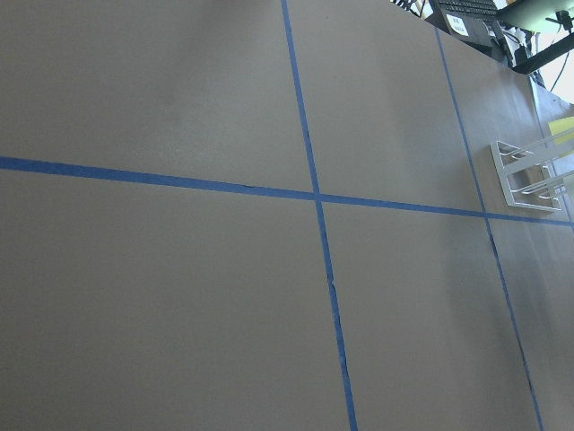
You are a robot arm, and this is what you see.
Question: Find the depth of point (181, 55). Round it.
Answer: Relative to the camera, point (181, 55) sits at a depth of 0.44 meters.

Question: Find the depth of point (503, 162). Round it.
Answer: Relative to the camera, point (503, 162) sits at a depth of 0.84 meters.

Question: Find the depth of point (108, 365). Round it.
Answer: Relative to the camera, point (108, 365) sits at a depth of 0.31 meters.

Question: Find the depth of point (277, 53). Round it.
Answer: Relative to the camera, point (277, 53) sits at a depth of 0.53 meters.

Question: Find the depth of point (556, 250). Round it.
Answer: Relative to the camera, point (556, 250) sits at a depth of 0.88 meters.

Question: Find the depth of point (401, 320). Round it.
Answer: Relative to the camera, point (401, 320) sits at a depth of 0.52 meters.

